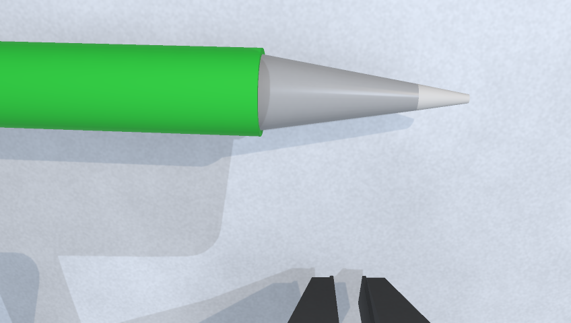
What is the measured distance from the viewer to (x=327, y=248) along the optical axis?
0.109 metres

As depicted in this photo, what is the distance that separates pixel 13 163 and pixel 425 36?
3.45 inches

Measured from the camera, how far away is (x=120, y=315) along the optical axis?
12.0cm

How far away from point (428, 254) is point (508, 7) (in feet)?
0.172

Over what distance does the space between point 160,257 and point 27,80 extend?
0.049m

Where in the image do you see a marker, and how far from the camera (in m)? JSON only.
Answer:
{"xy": [189, 89], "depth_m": 0.080}

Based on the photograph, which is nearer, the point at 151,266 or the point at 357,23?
the point at 357,23

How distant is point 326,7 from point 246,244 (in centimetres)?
5.3

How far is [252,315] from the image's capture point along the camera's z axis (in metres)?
0.118

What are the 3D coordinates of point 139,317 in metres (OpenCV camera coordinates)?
(-0.036, 0.038, 0.120)

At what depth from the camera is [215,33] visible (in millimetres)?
92

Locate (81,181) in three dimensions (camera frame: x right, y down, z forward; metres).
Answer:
(-0.044, 0.004, 0.106)

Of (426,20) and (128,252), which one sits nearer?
(426,20)

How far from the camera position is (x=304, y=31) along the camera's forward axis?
0.296 feet

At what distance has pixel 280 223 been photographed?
0.351 ft

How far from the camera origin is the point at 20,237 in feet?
0.370

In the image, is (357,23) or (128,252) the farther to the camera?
(128,252)

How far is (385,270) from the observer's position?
11.0 cm
